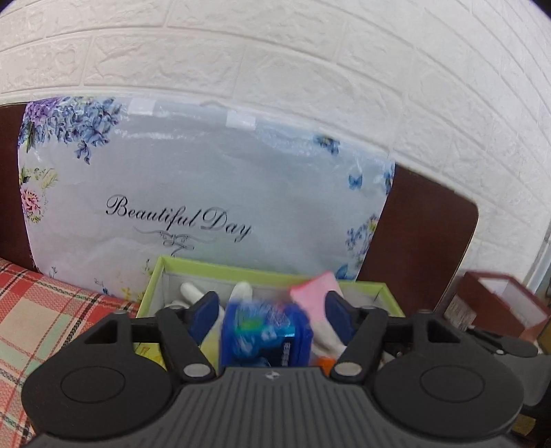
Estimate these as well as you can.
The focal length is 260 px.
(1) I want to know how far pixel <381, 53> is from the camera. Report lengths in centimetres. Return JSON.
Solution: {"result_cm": 23.1}
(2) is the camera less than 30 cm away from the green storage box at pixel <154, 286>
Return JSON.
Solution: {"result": true}
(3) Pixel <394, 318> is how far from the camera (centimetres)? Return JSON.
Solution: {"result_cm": 9.5}
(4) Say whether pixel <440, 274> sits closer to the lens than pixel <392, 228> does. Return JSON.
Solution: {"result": false}
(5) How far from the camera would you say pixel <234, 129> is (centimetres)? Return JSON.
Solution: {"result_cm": 23.7}
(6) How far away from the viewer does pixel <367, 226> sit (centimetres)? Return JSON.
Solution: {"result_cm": 30.1}
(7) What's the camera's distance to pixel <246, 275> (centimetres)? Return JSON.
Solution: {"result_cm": 27.5}
